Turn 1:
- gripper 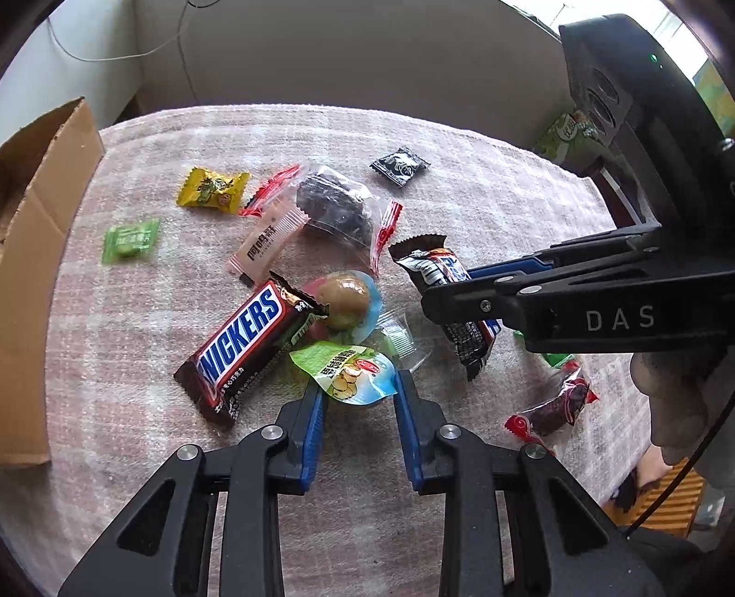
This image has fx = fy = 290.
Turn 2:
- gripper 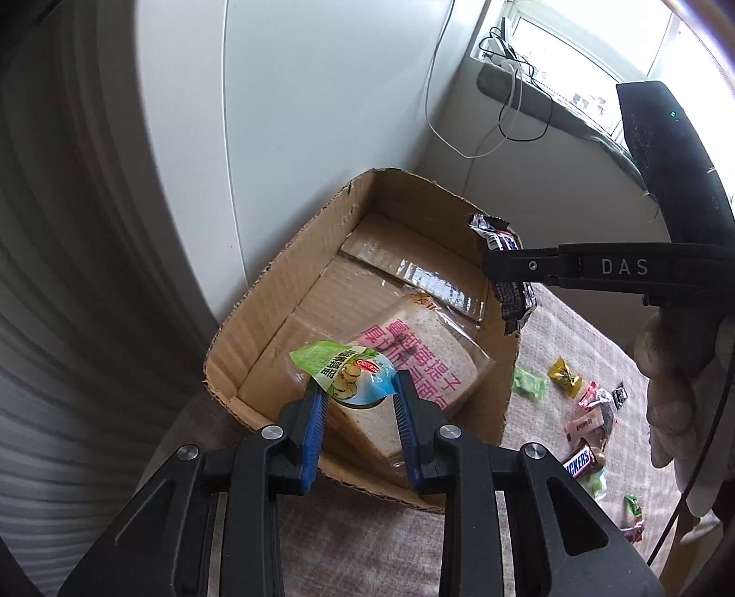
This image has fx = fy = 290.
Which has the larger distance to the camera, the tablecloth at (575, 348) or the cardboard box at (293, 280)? tablecloth
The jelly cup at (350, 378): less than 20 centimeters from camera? yes
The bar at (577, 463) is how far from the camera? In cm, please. 18.8
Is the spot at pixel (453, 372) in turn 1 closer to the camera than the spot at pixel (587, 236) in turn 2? yes
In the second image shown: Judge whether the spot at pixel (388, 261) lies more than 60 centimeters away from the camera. no
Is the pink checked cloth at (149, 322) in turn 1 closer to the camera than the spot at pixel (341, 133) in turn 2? yes
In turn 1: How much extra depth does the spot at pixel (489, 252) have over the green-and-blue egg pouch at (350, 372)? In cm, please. 9.2
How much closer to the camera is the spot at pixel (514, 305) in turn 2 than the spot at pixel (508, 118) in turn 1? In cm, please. 48.6
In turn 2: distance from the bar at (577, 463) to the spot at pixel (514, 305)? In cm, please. 20.0
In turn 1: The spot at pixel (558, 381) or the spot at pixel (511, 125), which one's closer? spot at pixel (558, 381)
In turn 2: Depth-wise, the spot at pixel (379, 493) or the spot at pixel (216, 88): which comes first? spot at pixel (216, 88)
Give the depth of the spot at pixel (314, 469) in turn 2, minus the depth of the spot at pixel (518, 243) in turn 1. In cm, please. -14.2
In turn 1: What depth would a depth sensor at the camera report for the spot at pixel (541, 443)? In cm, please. 13.5
